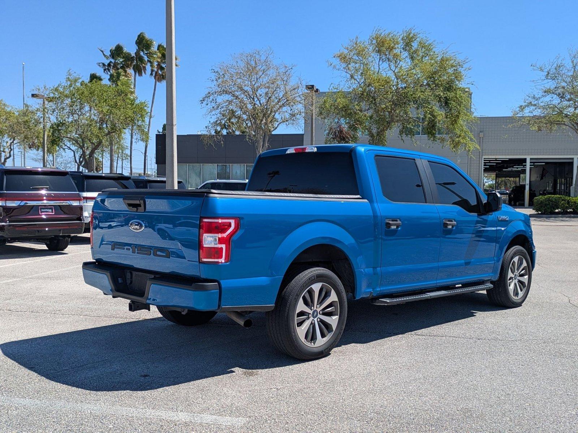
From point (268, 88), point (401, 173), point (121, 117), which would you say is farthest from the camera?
point (121, 117)

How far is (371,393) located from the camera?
4102 millimetres

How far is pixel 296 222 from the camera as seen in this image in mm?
4656

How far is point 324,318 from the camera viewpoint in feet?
16.2

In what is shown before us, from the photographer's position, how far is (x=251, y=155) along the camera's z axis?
44125 mm

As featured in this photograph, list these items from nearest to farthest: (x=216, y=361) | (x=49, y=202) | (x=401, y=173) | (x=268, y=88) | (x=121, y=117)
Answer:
(x=216, y=361), (x=401, y=173), (x=49, y=202), (x=268, y=88), (x=121, y=117)

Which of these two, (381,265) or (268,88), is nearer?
(381,265)

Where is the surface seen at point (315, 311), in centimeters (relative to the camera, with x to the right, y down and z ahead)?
(24, 85, 488)

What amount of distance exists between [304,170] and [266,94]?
22.1 metres

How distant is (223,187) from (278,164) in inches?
556

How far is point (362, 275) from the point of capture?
523cm

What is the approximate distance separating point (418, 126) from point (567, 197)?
9.16 meters

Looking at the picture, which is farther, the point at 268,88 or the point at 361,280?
the point at 268,88

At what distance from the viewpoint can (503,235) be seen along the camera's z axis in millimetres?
7031

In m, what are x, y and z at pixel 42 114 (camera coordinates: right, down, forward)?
(-15.81, -6.55, 35.06)

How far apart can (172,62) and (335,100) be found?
1761 cm

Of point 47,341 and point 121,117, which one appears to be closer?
point 47,341

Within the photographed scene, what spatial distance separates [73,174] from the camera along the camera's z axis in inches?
567

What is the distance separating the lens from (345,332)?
5.94m

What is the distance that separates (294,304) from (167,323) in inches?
88.4

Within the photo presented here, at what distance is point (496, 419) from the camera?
12.0 feet

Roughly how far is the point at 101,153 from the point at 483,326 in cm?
4073

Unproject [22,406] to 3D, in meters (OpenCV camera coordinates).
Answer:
(-1.85, 1.32, 3.80)
